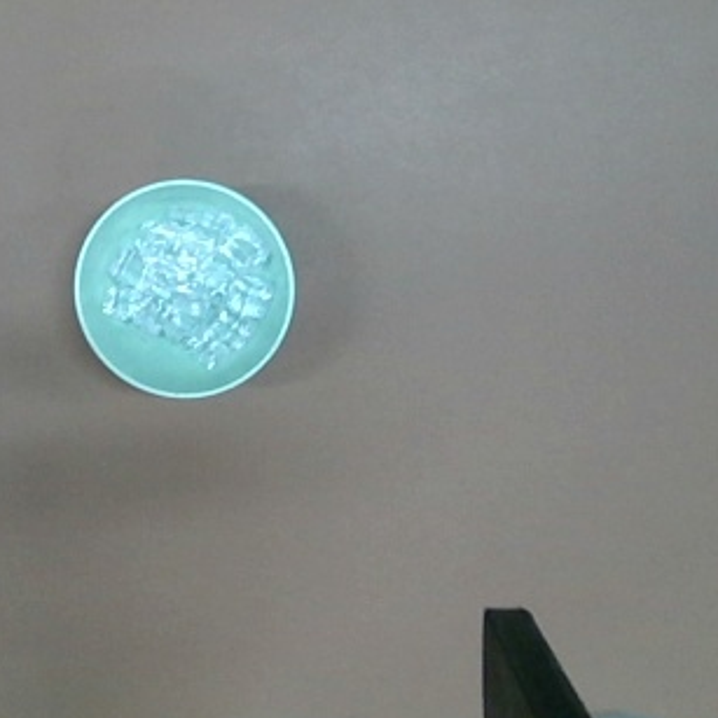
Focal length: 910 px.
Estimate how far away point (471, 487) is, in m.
0.62
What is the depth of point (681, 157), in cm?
60.1
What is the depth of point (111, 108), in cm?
59.2
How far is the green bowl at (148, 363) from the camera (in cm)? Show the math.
True size ≈ 13.6 cm
Opposite edges: (184, 181), (184, 398)
Size in pixels = 398 - 181 = 217 px
Distance = focal length × true size / size in pixels = 910 × 13.6 / 217 = 57.0 cm
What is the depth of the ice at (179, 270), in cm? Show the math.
True size ≈ 9.8 cm
Opposite edges: (130, 244), (266, 317)
Size in pixels = √((266 - 130)² + (317 - 244)²) = 154 px
Distance = focal length × true size / size in pixels = 910 × 9.8 / 154 = 57.9 cm
